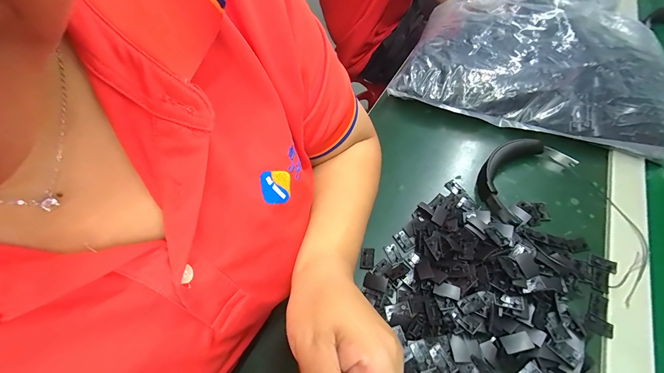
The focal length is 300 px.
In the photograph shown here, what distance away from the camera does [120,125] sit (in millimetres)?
152

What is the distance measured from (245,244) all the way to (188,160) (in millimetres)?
72

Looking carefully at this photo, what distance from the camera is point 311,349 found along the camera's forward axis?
0.525 ft

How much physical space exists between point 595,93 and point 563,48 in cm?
7.8

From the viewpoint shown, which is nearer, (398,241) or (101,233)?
(101,233)

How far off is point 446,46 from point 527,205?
27.7 centimetres

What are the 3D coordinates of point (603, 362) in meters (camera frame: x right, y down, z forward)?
(0.259, 0.168, 0.281)

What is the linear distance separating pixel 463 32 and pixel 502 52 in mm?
68

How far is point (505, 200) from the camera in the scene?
389mm

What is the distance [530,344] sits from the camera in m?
0.278

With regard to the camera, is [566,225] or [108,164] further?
[566,225]

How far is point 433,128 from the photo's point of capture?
496 mm

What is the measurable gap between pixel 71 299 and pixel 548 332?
37.4 centimetres

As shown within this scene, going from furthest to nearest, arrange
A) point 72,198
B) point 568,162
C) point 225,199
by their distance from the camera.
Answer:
point 568,162, point 225,199, point 72,198

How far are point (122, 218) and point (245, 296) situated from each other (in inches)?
3.66

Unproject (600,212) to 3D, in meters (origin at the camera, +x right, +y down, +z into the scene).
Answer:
(0.342, 0.033, 0.377)

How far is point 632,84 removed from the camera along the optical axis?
410 millimetres

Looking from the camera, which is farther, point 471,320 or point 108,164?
point 471,320

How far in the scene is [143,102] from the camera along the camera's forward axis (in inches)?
6.00

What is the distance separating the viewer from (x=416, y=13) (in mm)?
957

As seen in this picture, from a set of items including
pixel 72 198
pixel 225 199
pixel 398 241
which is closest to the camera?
pixel 72 198

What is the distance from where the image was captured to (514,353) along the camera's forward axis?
0.280m

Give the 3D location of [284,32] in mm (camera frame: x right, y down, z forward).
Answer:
(-31, -100, 192)
